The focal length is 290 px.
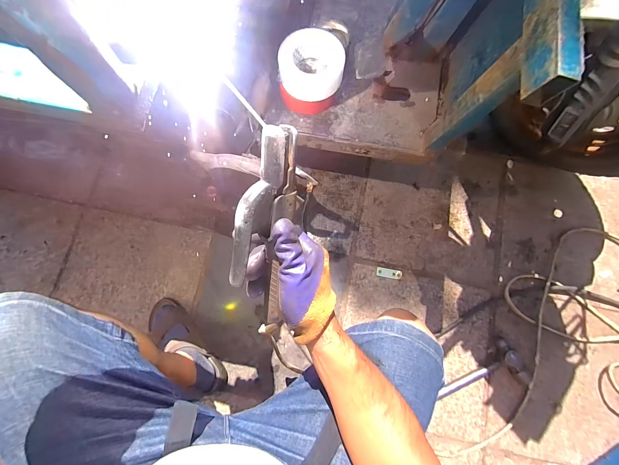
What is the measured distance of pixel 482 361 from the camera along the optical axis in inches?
30.33

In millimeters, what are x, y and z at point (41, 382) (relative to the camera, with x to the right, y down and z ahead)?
(-320, 178, 342)

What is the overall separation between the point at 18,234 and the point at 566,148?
5.284 feet

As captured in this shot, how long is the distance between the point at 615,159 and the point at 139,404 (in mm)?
1131

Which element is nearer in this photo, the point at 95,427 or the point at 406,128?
the point at 95,427

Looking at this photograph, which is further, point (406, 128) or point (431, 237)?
point (431, 237)

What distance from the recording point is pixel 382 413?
33.1 centimetres

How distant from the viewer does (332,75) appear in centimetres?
55.6

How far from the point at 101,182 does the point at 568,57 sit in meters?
1.065

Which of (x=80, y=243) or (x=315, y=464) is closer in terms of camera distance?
(x=315, y=464)

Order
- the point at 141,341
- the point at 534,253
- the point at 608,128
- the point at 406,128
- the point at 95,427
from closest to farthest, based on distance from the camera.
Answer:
1. the point at 95,427
2. the point at 141,341
3. the point at 406,128
4. the point at 608,128
5. the point at 534,253

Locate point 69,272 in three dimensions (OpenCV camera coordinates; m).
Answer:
(-0.691, 0.115, 0.827)

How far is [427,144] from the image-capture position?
0.608 metres

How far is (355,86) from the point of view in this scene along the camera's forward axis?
639 mm

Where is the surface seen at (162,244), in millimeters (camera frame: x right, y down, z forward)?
(-436, 36, 853)

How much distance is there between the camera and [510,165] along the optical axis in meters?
0.883

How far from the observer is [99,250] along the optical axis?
848 mm

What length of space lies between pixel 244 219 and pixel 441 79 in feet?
2.059

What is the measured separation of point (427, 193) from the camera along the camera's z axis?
872 millimetres

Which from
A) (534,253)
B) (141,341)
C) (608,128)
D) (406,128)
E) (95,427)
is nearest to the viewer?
(95,427)

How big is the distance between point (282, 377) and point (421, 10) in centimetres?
88.5

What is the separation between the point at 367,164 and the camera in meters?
0.891

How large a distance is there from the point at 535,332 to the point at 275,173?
2.860 feet
